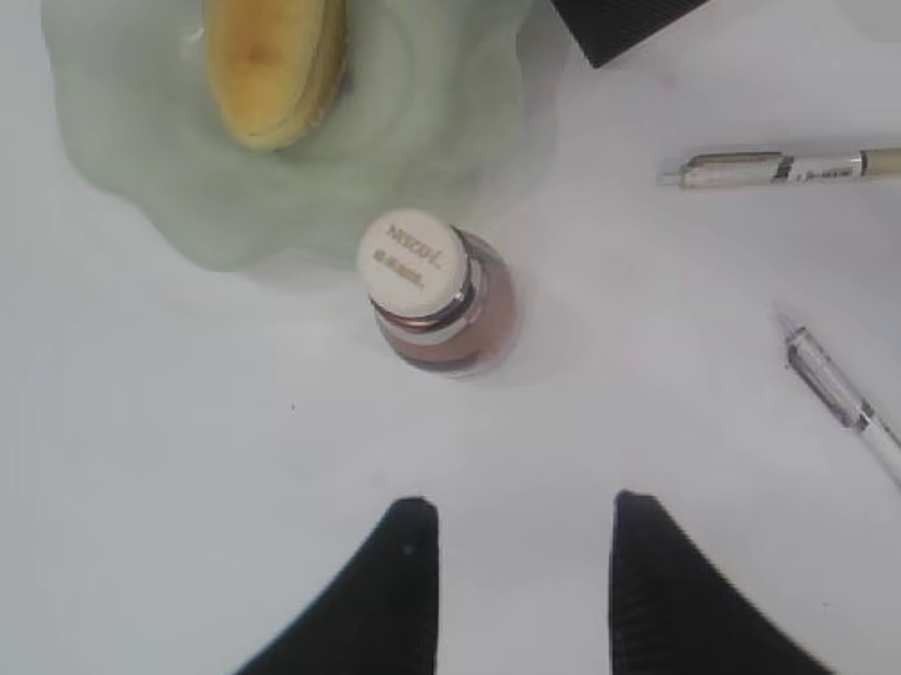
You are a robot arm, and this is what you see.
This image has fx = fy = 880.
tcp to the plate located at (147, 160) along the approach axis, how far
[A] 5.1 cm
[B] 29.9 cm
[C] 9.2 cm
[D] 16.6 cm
B
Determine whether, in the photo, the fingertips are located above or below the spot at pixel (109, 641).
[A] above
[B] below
A
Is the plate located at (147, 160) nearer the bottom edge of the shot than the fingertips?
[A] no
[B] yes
A
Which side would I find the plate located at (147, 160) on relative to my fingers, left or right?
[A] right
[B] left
B
